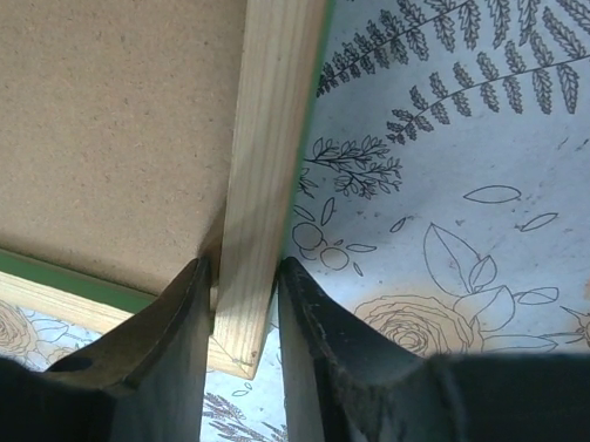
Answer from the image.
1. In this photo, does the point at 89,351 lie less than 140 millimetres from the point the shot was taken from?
Yes.
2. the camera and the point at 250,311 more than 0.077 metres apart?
Yes.
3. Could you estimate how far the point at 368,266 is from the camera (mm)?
149 millimetres.
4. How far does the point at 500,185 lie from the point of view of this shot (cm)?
12.7 centimetres.
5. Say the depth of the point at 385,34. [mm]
112 millimetres.
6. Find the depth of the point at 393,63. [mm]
115 millimetres.
